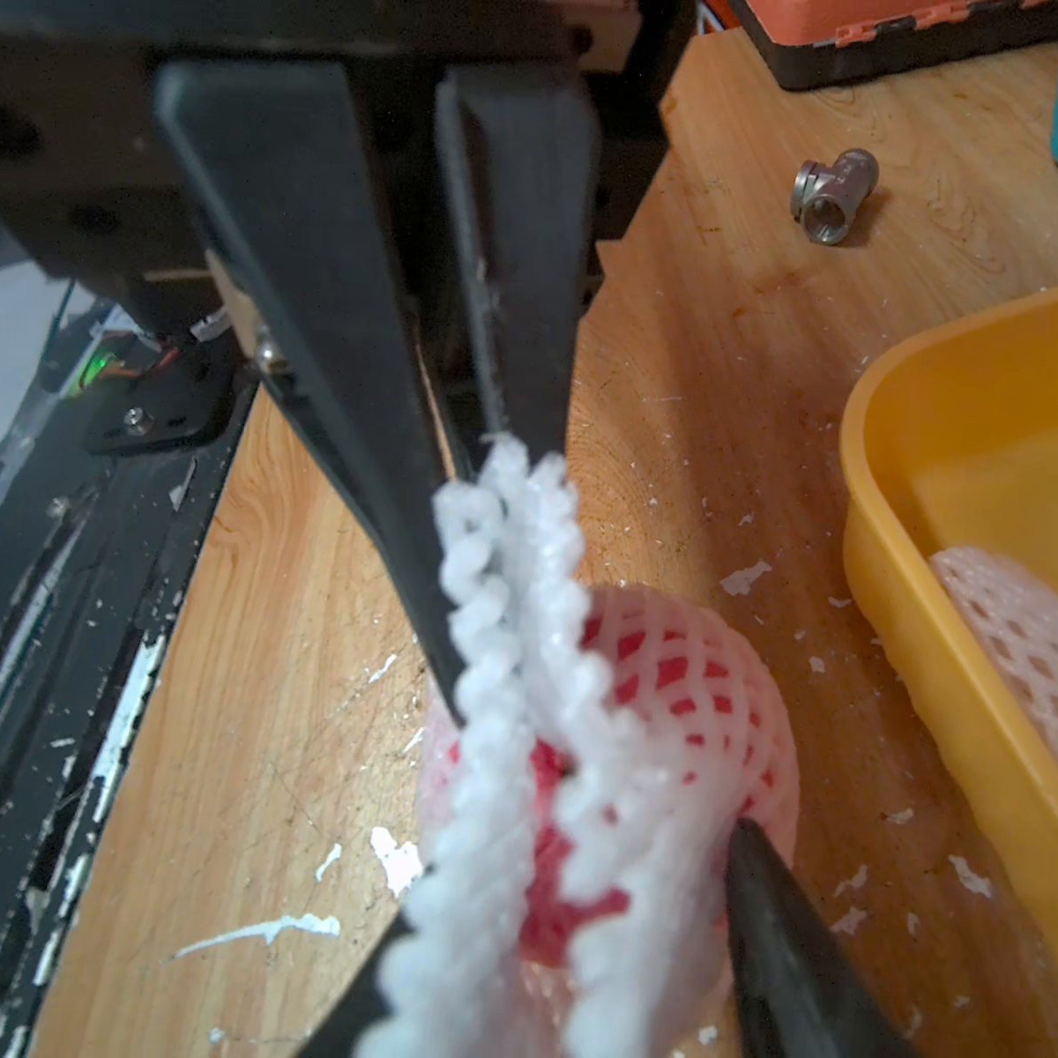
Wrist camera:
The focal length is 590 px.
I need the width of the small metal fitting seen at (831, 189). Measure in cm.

4 cm

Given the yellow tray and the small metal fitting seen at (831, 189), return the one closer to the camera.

The yellow tray

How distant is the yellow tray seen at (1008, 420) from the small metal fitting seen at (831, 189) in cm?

16 cm

